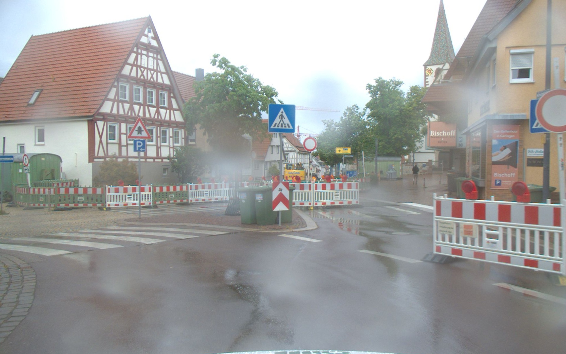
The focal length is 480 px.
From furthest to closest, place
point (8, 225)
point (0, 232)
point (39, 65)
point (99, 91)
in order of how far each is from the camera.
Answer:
point (39, 65) > point (99, 91) > point (8, 225) > point (0, 232)

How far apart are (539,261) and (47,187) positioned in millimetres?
23907

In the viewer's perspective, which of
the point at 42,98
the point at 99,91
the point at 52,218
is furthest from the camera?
the point at 42,98

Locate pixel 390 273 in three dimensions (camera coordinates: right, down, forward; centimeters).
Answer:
(153, 142, 709)

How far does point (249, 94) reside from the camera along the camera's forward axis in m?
16.4

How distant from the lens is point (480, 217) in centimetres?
750

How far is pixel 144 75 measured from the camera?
33645mm

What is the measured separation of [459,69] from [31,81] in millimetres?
32938

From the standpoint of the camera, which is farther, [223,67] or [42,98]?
[42,98]

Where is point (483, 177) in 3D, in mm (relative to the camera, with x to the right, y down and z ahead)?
(8517, 150, 20685)

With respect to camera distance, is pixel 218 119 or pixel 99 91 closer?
pixel 218 119

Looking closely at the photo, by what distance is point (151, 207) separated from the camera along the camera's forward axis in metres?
23.3

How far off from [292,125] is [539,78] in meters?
10.7

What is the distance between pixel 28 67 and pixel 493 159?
3419cm

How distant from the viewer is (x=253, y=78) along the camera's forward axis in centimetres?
1719

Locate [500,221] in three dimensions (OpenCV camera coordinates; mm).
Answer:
(3165, 677, 7080)

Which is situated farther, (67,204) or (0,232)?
(67,204)

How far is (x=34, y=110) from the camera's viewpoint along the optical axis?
33.3 meters

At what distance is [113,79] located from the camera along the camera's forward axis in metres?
31.2

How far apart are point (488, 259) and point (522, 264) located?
0.53m

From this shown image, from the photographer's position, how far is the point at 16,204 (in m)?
24.7

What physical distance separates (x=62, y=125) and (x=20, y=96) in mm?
6698

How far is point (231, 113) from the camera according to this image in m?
18.8
